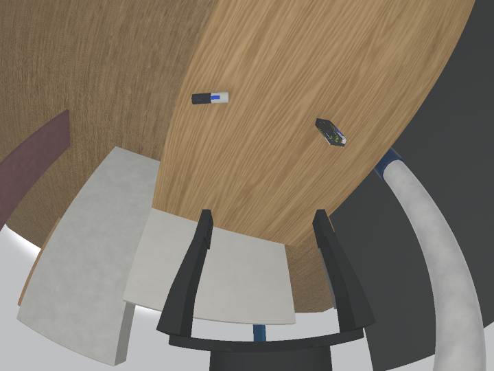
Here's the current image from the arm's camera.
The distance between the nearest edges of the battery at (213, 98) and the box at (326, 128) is 188 mm.
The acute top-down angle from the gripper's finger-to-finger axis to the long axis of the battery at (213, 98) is 0 deg.
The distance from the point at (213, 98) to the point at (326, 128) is 224 mm.
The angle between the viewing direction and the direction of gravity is 40 deg.
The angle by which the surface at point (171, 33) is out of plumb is 90 deg.
